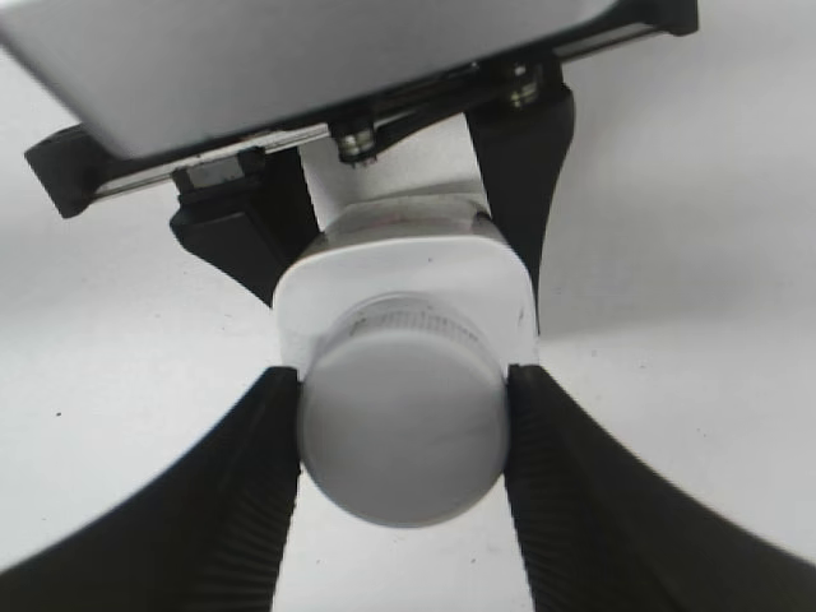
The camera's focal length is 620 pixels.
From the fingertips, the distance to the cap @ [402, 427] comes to 1.4 cm.
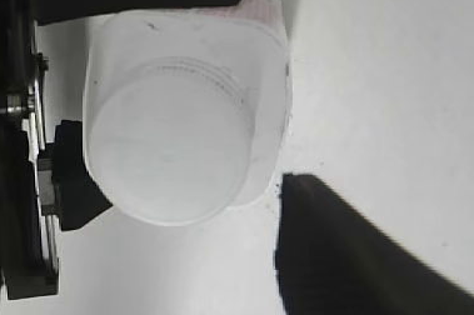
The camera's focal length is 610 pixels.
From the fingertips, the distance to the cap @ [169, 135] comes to 2.7 cm.
